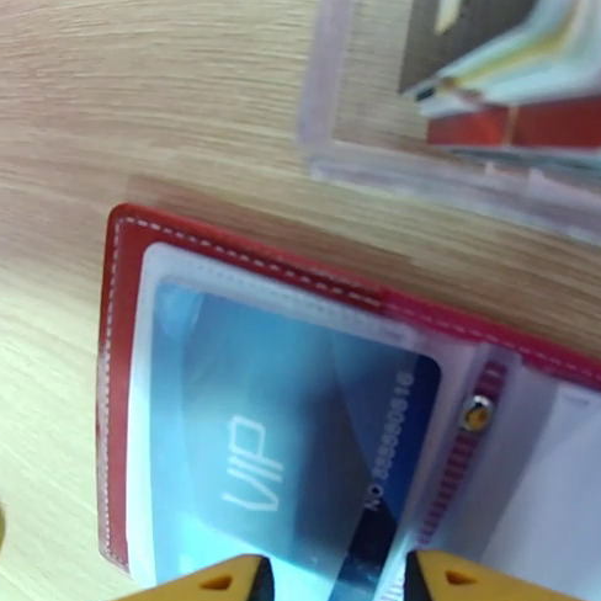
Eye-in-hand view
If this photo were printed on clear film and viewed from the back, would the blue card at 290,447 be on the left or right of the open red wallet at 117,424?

left

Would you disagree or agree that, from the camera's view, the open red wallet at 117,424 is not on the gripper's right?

agree

